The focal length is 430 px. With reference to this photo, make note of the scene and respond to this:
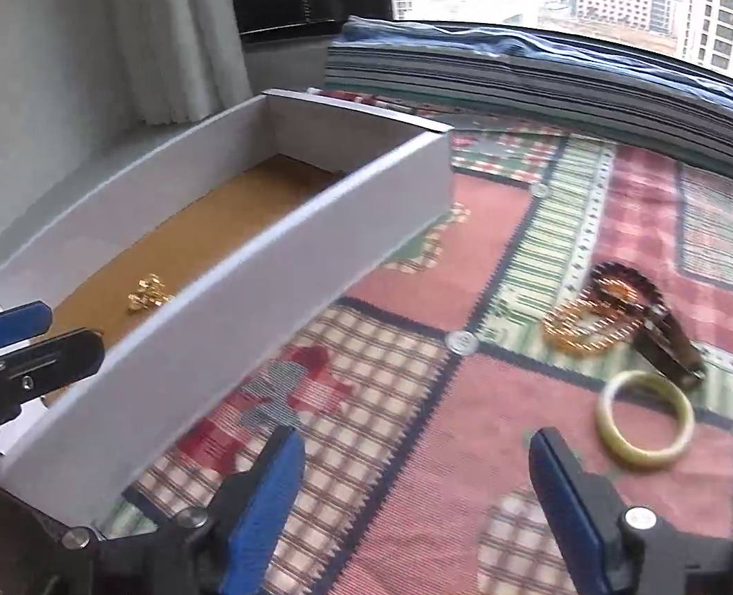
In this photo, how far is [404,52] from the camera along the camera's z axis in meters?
0.640

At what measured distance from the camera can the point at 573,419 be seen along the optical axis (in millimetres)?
267

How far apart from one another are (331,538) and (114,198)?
0.457 meters

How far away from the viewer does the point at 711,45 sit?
45.2cm

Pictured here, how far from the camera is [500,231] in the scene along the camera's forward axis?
419 mm

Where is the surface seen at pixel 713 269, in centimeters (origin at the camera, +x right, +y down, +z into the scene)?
(35.7, -3.5, 33.7)

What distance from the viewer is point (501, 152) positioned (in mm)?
532

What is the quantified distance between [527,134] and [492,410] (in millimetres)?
437

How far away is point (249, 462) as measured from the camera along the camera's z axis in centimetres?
28.3

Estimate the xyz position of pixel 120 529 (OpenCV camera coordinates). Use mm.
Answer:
(-188, 165, 244)

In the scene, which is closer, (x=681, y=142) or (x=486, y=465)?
(x=486, y=465)

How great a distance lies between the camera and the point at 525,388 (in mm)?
292

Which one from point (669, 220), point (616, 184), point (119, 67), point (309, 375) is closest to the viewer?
point (309, 375)

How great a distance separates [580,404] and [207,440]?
0.277 m

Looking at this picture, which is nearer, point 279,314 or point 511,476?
point 511,476

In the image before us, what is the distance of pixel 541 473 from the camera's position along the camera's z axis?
98 millimetres

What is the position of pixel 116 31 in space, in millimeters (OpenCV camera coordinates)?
(-663, -682, 804)

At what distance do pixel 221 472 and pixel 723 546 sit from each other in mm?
297

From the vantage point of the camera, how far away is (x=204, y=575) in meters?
0.064

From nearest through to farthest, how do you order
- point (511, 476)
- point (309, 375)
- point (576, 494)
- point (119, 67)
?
point (576, 494), point (511, 476), point (309, 375), point (119, 67)

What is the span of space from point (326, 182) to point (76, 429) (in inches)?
15.96

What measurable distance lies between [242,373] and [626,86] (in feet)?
2.002

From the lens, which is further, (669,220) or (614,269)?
(669,220)
